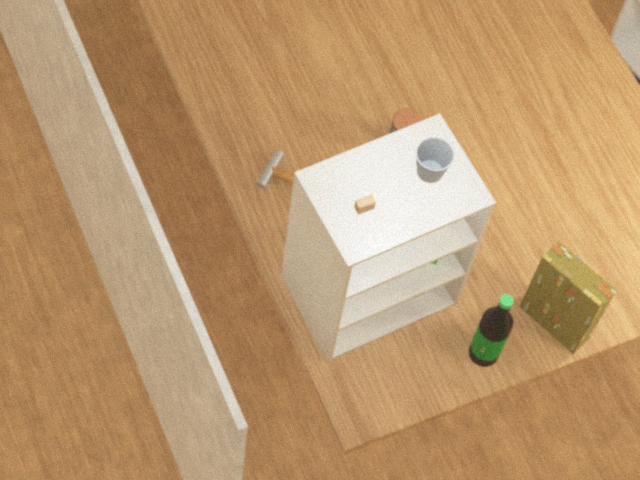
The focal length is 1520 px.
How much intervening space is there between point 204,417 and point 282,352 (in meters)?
0.981

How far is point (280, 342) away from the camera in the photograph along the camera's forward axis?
14.653 ft

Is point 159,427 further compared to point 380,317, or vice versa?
point 159,427

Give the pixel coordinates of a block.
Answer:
(365, 204)

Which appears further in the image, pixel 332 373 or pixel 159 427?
pixel 159 427

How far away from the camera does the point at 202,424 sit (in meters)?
3.552

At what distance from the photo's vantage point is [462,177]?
3.344 meters

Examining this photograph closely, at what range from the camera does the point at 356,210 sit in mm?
3278

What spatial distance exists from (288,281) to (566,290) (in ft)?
2.209

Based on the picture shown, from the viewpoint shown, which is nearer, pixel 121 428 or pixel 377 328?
pixel 377 328

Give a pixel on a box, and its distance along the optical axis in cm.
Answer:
(566, 297), 358.4 cm

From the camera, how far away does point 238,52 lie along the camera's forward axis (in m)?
4.073

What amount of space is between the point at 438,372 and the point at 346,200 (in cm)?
61.1

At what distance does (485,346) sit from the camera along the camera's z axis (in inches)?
141.95

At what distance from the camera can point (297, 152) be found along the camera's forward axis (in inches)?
155.27

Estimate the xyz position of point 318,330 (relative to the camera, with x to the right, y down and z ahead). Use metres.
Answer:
(-0.004, 0.216, 3.643)

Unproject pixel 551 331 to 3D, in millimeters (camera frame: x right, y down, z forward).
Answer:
(569, 225, 3746)

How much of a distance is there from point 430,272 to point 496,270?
0.940 ft

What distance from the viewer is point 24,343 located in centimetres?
440.0
